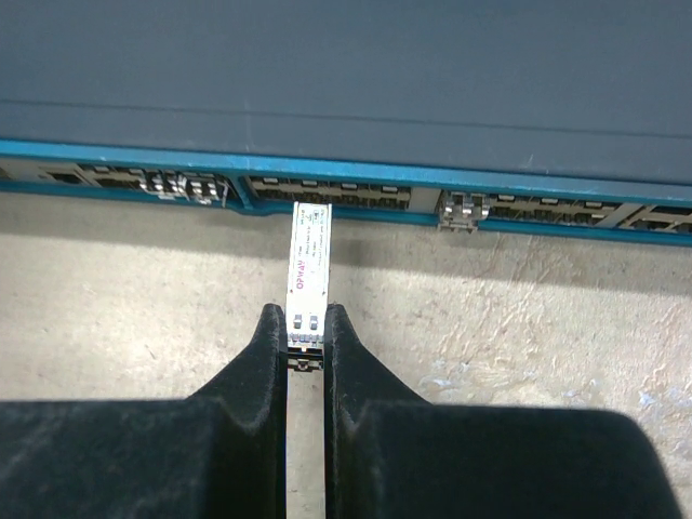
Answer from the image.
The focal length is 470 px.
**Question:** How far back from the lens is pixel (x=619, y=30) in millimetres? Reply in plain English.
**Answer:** Along the camera's viewing axis, pixel (x=619, y=30) is 164 millimetres out.

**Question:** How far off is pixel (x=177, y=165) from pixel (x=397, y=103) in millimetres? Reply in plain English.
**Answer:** Between pixel (x=397, y=103) and pixel (x=177, y=165), the distance is 76 millimetres.

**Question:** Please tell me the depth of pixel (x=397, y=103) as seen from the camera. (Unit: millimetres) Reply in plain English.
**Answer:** Pixel (x=397, y=103) sits 158 millimetres from the camera.

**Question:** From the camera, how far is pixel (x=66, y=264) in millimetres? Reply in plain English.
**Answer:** Relative to the camera, pixel (x=66, y=264) sits at a depth of 189 millimetres.

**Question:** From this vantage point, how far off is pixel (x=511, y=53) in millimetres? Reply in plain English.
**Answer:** The photo places pixel (x=511, y=53) at a depth of 163 millimetres.

